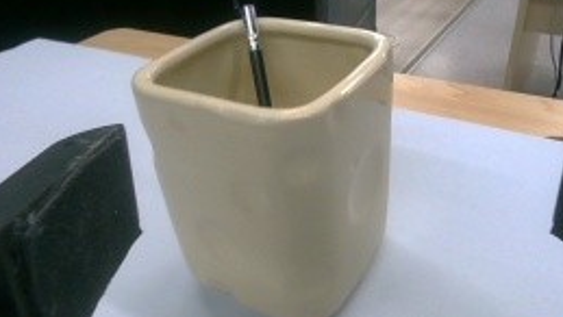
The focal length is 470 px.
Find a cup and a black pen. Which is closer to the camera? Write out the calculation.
Cup: pixel (274, 163), depth: about 15.1 cm
Black pen: pixel (251, 37), depth: about 21.0 cm
Compare the depths: 15.1 < 21.0
Answer: cup
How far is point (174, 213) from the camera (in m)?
0.200
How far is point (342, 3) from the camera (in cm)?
170.4
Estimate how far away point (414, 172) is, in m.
0.295
